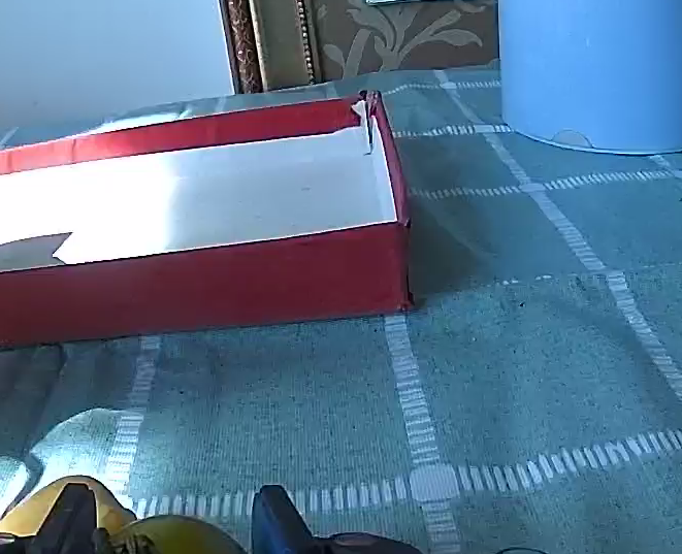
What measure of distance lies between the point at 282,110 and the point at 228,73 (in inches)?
12.76

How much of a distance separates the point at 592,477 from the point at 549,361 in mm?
57

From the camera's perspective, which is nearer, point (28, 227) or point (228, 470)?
point (228, 470)

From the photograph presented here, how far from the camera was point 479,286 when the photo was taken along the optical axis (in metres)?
0.300

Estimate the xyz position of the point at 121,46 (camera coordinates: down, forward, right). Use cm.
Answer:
(-23.0, 71.9, -20.9)

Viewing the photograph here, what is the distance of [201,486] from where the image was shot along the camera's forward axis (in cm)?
21.0

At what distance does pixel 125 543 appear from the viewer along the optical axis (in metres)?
0.111

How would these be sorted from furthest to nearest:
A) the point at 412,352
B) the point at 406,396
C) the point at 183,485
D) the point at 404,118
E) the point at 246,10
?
1. the point at 246,10
2. the point at 404,118
3. the point at 412,352
4. the point at 406,396
5. the point at 183,485

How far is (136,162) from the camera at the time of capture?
443 mm

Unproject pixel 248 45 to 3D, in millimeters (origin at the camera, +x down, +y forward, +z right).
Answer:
(-211, 682, -79)

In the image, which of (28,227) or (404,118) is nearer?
(28,227)

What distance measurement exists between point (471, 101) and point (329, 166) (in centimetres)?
17.8

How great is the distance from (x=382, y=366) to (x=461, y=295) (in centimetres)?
5.4

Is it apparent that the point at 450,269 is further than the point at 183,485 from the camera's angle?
Yes

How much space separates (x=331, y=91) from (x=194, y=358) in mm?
386

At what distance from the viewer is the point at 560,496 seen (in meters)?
0.195

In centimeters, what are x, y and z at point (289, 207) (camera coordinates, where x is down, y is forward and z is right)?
(-3.3, 37.0, -2.4)

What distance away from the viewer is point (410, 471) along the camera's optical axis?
0.685 ft

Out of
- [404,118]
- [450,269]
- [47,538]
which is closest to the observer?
[47,538]

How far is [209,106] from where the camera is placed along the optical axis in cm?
62.2

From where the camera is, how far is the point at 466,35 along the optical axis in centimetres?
70.8

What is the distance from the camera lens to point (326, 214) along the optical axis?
14.26 inches

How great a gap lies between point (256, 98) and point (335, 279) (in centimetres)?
39.1
